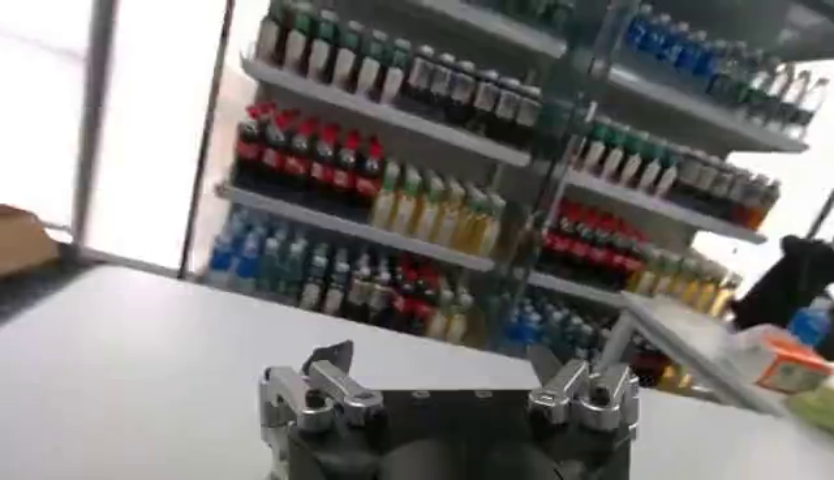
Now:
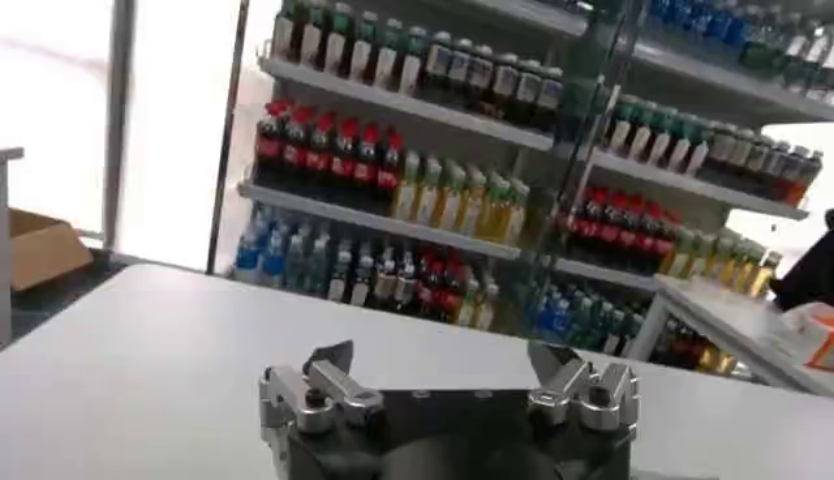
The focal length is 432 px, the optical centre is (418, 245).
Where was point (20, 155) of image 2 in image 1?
out of view
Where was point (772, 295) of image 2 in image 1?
[729, 315]
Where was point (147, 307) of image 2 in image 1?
[114, 309]
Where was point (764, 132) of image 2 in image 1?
[729, 159]
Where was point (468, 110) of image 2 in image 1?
[450, 123]
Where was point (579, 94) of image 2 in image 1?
[556, 114]
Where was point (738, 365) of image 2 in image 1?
[696, 383]
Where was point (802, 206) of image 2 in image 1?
[761, 231]
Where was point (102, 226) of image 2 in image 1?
[71, 220]
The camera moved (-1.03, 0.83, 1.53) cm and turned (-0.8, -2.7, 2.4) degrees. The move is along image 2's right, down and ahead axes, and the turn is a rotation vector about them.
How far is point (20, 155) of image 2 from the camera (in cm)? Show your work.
In image 1: out of view, so can't triangulate
Estimated depth ≈ 84.2 cm
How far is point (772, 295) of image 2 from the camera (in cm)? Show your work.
In image 1: (729, 315)
Lens distortion: small
Without the rotation = (729, 315) rotated by (0.8, 2.7, -2.4) degrees = (763, 297)
Shift in x = 763 - 772 = -9 px, too small to triangulate
Estimated depth ≈ 145.3 cm
